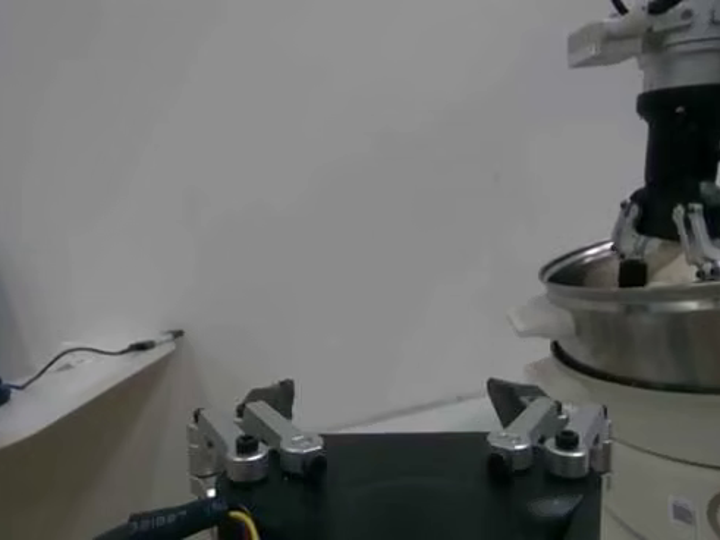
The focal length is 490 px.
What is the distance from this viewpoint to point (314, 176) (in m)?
0.742

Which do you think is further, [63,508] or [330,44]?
[63,508]

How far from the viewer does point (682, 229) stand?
351 mm

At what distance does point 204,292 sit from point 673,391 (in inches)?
25.40

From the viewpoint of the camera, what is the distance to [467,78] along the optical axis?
0.717 m

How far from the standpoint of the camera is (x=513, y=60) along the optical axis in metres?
0.711

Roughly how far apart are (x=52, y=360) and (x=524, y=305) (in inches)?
26.77

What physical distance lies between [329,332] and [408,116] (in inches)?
13.82

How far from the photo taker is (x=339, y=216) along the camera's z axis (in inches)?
29.37

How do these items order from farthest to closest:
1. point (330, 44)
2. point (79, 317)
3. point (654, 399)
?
point (79, 317) → point (330, 44) → point (654, 399)

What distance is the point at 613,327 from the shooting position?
33.5 cm

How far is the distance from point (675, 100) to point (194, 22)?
0.658 metres

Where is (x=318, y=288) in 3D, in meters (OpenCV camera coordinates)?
(-0.064, 0.029, 0.759)

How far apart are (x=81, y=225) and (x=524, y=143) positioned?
699mm

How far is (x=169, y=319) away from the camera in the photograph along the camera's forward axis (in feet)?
2.545

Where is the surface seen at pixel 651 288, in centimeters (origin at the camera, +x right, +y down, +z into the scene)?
(18.8, 1.2, 30.8)

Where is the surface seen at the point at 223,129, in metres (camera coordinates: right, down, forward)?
(-0.208, -0.213, 0.742)

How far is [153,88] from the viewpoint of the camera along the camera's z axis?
2.431 feet

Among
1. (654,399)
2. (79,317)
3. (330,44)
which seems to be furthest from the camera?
(79,317)

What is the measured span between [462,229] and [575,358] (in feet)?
1.236

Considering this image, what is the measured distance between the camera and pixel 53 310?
78.5cm

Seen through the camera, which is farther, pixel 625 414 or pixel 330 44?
pixel 330 44
